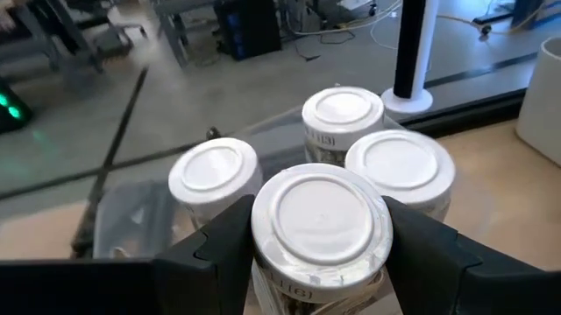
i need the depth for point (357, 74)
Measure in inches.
That's 77.4 inches.

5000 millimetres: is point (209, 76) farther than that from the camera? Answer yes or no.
No.

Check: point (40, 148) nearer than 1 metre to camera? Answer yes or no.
No.

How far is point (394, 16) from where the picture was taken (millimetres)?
Approximately 2599 millimetres.

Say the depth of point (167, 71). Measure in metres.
I'd estimate 2.661 metres.

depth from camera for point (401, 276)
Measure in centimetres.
The depth is 8.4 centimetres.

